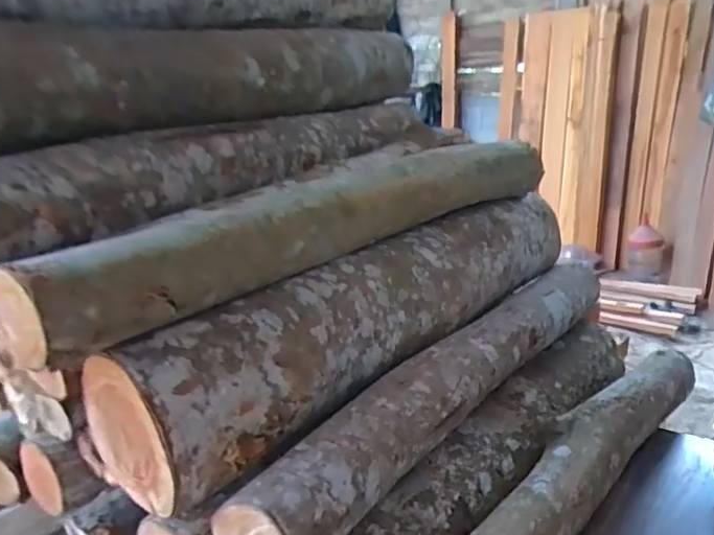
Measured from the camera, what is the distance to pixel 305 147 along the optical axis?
1271 mm

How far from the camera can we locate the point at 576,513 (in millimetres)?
923

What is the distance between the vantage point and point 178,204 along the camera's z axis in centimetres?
104.7

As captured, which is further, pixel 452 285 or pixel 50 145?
pixel 452 285

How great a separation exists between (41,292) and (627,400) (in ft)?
3.31

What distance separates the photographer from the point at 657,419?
1.17m

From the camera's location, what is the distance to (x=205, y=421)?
0.78m

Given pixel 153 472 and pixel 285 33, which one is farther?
pixel 285 33

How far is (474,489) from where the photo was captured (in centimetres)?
100.1

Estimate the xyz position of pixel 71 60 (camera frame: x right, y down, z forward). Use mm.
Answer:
(-391, -285, 913)

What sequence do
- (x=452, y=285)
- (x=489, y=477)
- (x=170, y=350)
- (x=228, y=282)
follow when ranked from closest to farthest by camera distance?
(x=170, y=350)
(x=228, y=282)
(x=489, y=477)
(x=452, y=285)

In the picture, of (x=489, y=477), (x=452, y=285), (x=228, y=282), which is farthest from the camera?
(x=452, y=285)

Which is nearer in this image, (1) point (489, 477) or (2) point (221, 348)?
(2) point (221, 348)

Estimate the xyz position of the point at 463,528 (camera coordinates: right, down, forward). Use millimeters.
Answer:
(169, 412, 937)

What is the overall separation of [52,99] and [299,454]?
0.60 metres

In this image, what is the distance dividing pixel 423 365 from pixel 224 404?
1.210 ft

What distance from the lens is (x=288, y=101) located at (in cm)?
125.4

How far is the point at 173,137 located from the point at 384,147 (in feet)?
1.76

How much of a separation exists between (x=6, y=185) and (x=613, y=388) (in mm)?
1085

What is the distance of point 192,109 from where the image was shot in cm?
108.3

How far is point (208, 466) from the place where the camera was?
31.24 inches

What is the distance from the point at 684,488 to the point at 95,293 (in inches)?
41.05

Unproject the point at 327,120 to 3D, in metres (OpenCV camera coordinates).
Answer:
(-0.057, -0.309, 1.345)
